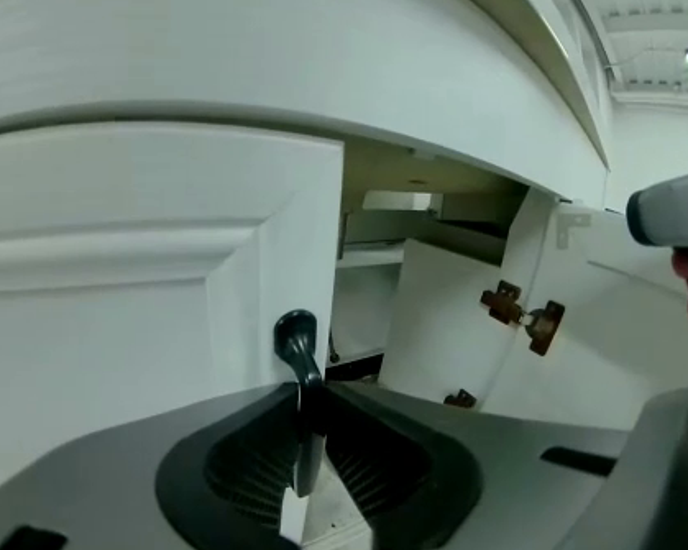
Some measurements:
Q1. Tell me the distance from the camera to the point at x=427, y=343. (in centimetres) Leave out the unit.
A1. 41.8

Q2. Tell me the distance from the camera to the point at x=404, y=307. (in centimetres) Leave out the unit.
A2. 47.0

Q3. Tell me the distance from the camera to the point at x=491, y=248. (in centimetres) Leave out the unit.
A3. 32.5

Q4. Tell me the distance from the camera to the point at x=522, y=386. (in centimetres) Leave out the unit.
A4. 26.6

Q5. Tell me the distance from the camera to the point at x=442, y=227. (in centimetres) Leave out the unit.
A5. 41.1

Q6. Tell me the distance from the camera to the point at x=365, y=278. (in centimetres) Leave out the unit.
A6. 70.2

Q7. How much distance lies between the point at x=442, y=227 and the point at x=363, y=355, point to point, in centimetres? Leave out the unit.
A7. 50.1

